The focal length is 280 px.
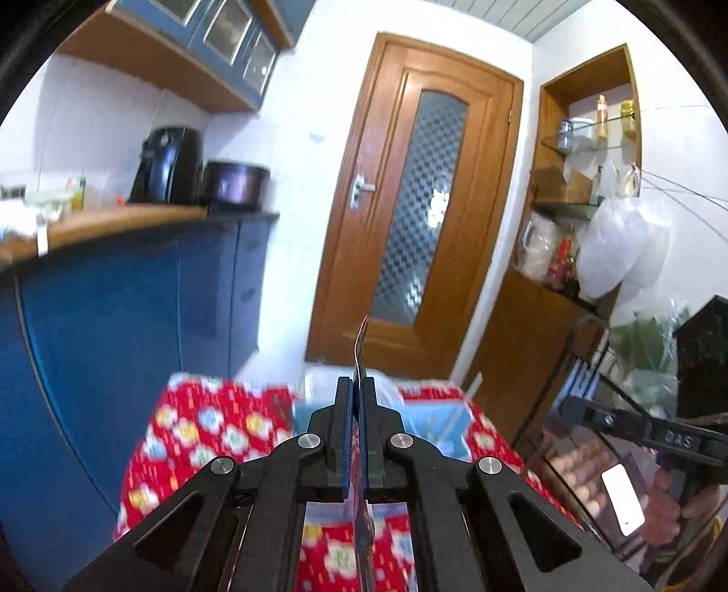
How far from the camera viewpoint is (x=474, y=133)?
3.804 feet

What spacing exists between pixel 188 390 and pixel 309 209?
1138mm

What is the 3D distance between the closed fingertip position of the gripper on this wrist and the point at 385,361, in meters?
1.504

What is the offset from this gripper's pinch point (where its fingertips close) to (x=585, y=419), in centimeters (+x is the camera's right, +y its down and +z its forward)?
(15.9, 4.0, 0.8)

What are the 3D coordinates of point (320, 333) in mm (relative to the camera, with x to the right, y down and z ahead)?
(-210, 117, 1549)

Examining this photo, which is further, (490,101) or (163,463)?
(490,101)

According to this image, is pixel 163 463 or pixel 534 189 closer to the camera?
pixel 163 463

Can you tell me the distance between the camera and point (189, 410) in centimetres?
35.2

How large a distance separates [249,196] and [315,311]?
700mm

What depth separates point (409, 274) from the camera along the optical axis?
1443 mm

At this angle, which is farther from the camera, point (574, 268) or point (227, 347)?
point (227, 347)

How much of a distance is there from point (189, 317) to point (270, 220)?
73.8 cm

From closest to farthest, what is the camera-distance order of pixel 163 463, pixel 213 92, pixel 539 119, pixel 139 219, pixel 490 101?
pixel 163 463 < pixel 139 219 < pixel 213 92 < pixel 539 119 < pixel 490 101

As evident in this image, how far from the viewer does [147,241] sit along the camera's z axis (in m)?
0.464

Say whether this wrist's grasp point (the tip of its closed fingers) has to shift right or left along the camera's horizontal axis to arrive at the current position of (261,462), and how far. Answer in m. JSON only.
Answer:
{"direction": "left", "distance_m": 0.029}

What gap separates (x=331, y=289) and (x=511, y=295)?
0.907 meters

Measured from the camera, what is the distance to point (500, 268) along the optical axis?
4.447 ft

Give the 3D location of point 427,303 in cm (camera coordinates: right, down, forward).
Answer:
(37.1, -4.8, 148.4)

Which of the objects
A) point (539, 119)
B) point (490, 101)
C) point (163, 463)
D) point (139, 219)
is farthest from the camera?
point (490, 101)

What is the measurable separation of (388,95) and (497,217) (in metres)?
0.853

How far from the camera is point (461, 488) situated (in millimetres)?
63

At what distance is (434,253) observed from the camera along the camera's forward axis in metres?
1.399

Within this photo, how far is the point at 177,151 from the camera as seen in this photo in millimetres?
642

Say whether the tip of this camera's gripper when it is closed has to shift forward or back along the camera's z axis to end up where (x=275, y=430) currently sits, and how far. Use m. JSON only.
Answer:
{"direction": "forward", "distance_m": 0.245}

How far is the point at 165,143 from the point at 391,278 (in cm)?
120.0

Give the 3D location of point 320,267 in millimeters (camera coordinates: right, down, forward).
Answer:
(-194, -231, 1419)

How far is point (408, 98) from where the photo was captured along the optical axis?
111.0 centimetres
